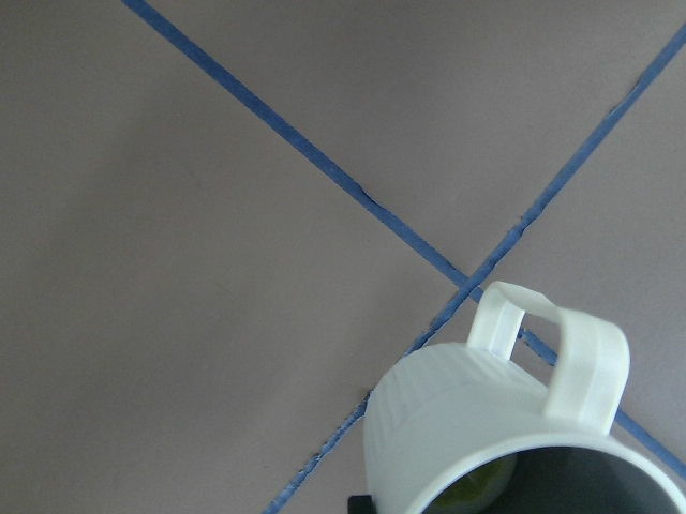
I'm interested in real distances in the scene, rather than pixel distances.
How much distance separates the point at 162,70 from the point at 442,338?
0.272 m

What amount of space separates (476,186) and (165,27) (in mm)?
237

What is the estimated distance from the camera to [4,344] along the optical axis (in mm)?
348

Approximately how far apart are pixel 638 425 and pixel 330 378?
255 millimetres

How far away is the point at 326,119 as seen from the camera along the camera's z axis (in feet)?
1.127

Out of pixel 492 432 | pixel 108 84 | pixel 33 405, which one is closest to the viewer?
pixel 492 432

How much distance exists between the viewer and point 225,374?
0.365m

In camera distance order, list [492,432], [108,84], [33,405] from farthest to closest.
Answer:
[33,405] → [108,84] → [492,432]

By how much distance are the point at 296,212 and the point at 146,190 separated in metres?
0.103

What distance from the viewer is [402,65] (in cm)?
34.2

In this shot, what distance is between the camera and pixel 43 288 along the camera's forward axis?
0.344m

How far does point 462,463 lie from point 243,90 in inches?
11.04

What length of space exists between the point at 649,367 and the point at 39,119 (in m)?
0.483

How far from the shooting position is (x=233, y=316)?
359 mm

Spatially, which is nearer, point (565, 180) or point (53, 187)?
point (53, 187)

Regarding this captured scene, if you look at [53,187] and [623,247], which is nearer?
[53,187]

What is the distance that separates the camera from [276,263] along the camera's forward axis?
356 mm

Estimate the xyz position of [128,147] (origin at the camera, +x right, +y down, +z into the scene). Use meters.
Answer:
(-0.145, -0.076, 0.335)

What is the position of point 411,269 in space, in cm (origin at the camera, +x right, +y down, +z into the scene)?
(4.9, 0.7, 36.5)

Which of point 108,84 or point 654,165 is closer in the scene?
point 108,84

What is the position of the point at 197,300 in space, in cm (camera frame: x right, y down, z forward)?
(-10.4, 2.9, 35.5)

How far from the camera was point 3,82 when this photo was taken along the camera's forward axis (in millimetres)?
323

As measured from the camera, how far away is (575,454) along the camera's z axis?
190 mm
